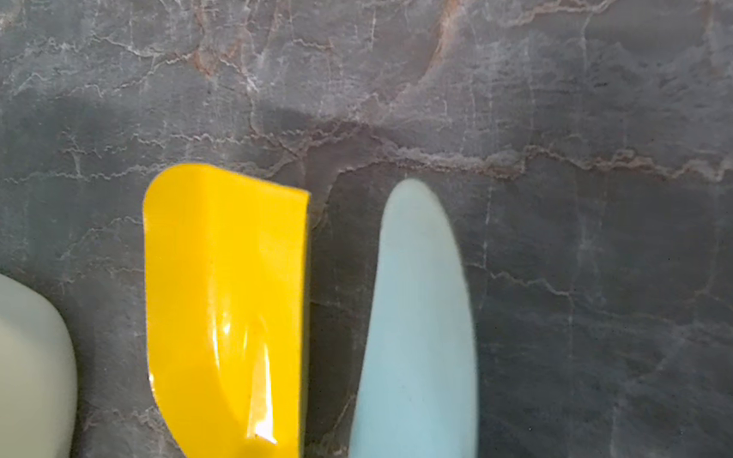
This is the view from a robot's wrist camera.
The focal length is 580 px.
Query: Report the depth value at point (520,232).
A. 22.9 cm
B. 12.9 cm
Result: B.
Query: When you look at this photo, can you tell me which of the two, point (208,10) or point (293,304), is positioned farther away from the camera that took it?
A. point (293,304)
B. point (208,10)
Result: B.
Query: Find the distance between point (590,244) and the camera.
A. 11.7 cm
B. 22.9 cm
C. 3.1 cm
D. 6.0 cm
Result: A.
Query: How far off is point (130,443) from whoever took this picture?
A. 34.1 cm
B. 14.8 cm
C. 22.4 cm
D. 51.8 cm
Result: C.
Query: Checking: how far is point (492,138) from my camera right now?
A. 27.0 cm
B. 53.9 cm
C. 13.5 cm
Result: C.
